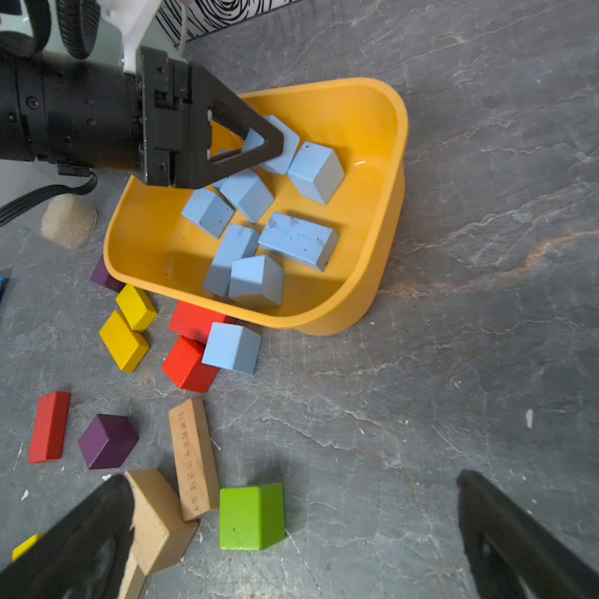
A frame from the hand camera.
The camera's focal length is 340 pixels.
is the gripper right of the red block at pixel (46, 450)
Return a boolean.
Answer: True
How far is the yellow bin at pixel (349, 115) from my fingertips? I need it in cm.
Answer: 22.8 cm, roughly.
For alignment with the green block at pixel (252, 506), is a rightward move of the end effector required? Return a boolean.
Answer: False
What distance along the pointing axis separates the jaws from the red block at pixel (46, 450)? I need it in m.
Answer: That'd be 0.159 m.
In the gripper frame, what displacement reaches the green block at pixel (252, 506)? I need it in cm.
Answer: Move 2.5 cm to the left, 10.2 cm down and 6.2 cm forward.
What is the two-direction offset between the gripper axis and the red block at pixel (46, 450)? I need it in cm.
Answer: The in-plane displacement from the gripper axis to the red block at pixel (46, 450) amounts to 23.6 cm to the left and 17.5 cm down.
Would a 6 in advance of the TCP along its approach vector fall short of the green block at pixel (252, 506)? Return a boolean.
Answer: False
